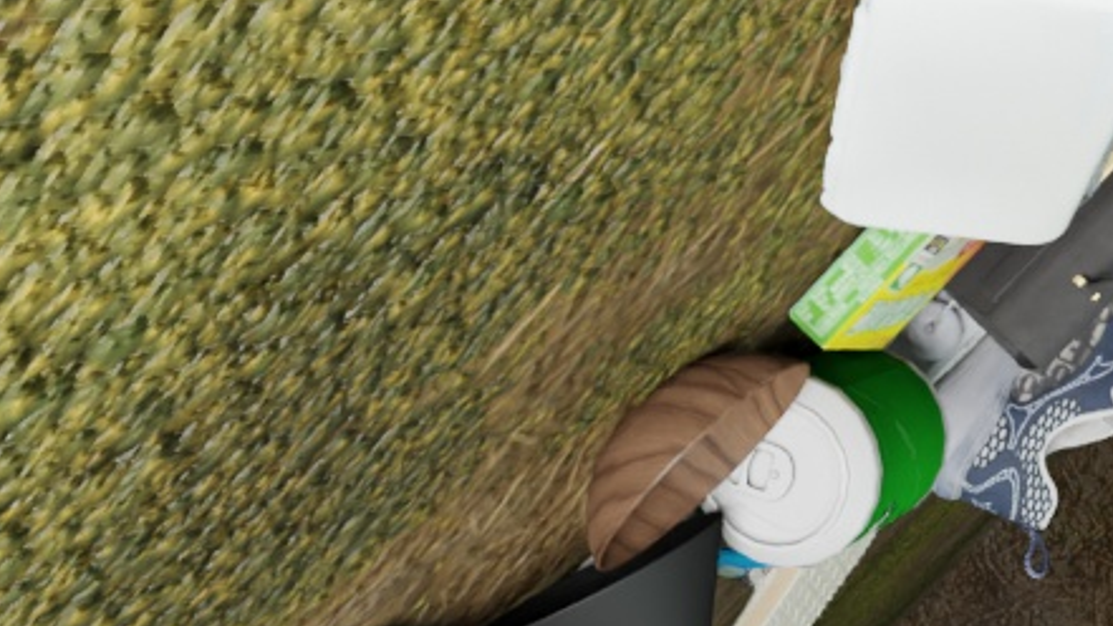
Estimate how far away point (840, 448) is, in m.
1.03
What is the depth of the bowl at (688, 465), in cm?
94.4
